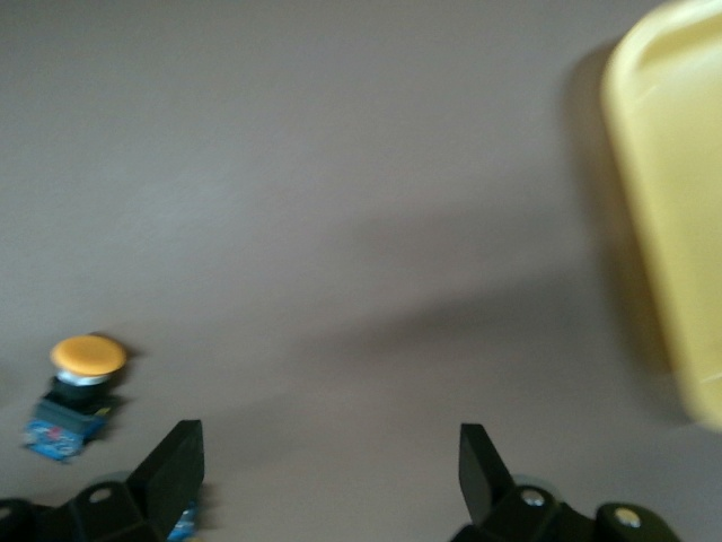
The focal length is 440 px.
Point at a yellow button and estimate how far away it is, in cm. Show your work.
Position in the image: (84, 355)
Edges: (88, 335), (88, 375)
Size in pixels = 375 - 335 = 40 px
Real size ~ 2.6 cm
Depth = focal length * real size / size in pixels = 440 * 2.6 / 40 = 28.6 cm
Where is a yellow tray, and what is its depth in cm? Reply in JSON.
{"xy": [662, 76], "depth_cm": 27.0}
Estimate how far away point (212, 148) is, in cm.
28.2
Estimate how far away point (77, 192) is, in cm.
28.6
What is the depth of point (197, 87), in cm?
27.6
